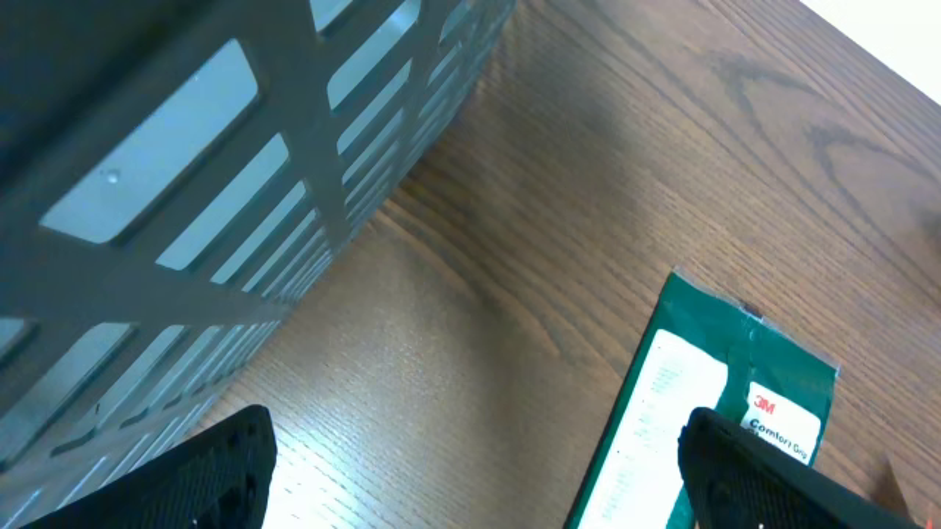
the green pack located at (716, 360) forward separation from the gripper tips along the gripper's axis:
0.177 m
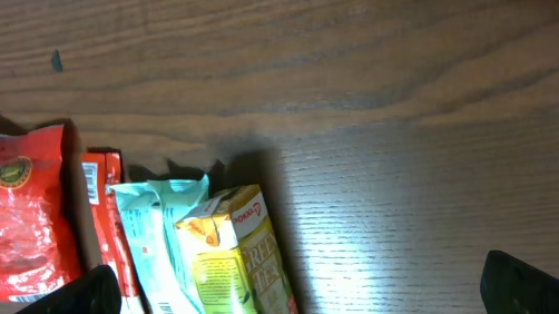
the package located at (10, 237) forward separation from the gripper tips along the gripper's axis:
0.156 m
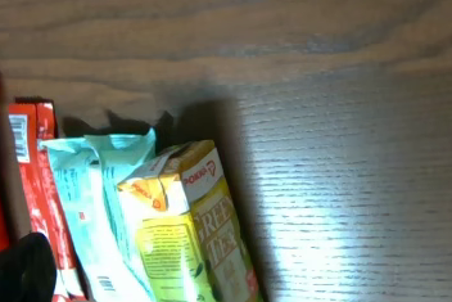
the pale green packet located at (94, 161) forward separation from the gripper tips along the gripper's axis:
0.144 m
